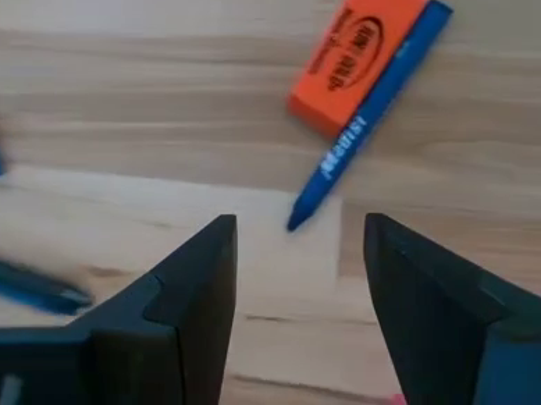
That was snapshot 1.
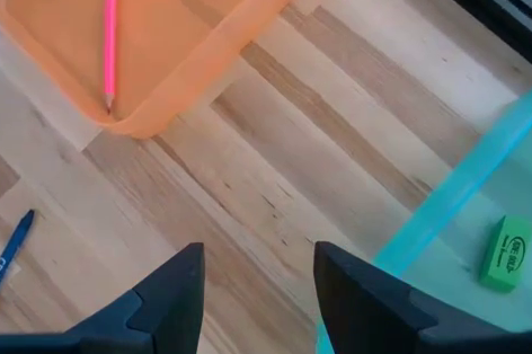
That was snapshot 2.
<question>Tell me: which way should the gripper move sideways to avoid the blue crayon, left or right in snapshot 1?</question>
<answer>left</answer>
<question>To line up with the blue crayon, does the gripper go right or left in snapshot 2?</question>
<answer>left</answer>
